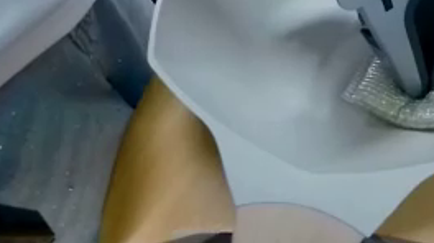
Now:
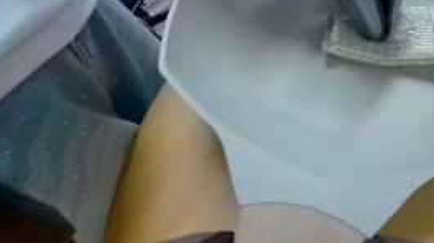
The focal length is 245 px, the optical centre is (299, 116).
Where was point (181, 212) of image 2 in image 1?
[175, 204]
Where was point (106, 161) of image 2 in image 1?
[99, 155]
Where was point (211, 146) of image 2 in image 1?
[204, 141]
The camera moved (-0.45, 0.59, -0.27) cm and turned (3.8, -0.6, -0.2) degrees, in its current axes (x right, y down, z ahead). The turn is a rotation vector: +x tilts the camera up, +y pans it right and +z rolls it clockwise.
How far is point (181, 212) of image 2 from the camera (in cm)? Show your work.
Match in image 1: (175, 204)
Lens distortion: too large to triangulate
Estimated depth ≈ 19.9 cm
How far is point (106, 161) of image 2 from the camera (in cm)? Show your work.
Match in image 1: (99, 155)
Lens distortion: too large to triangulate
Estimated depth ≈ 19.6 cm
